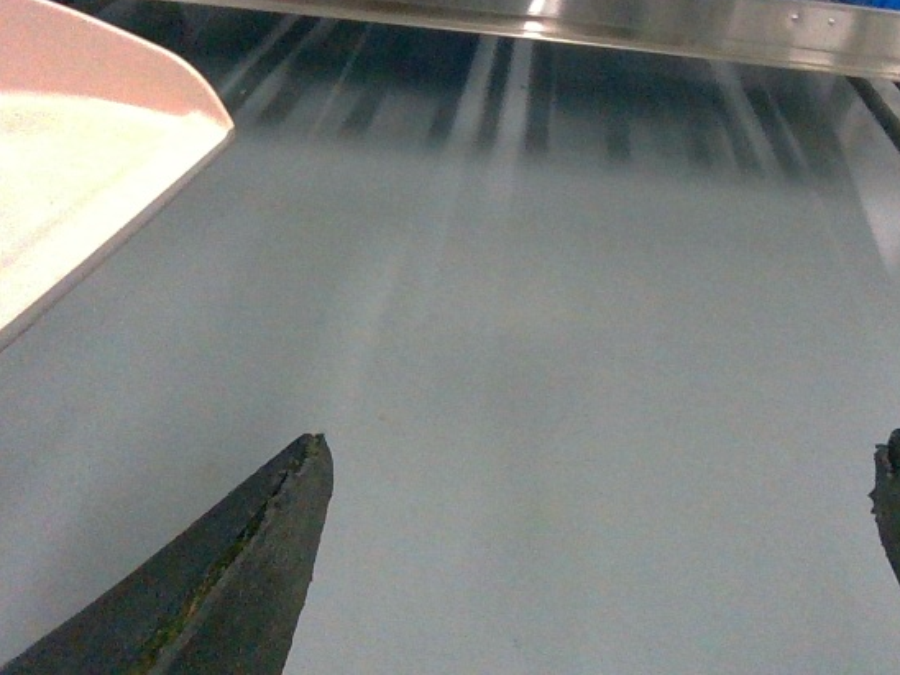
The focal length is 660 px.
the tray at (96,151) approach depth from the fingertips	20 cm.
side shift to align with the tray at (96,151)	Left: 20 cm.
